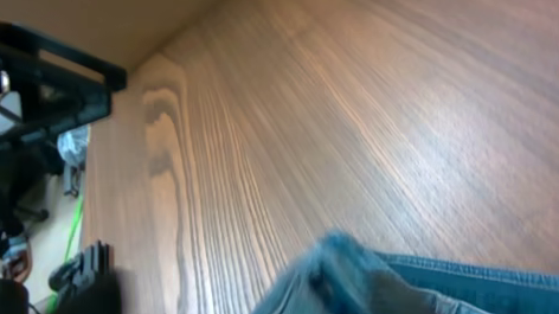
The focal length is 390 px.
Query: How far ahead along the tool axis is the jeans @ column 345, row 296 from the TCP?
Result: 16.3 cm
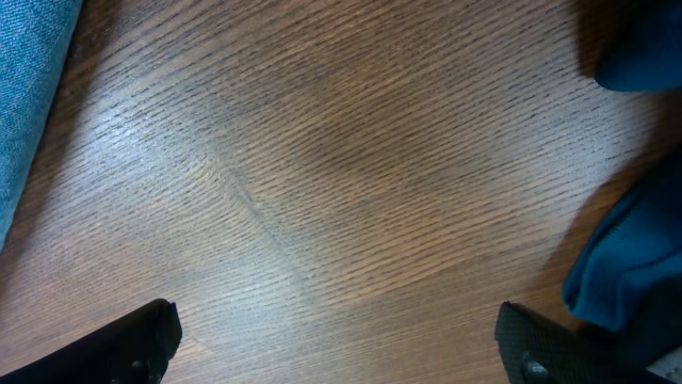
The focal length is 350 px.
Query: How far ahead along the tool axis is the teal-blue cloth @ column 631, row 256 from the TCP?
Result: 4.3 cm
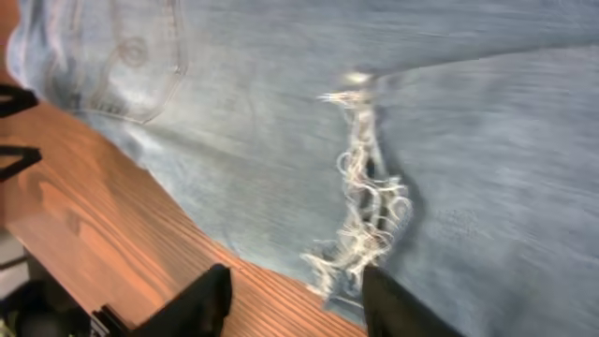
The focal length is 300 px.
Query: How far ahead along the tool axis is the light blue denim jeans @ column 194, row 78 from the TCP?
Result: 16.7 cm
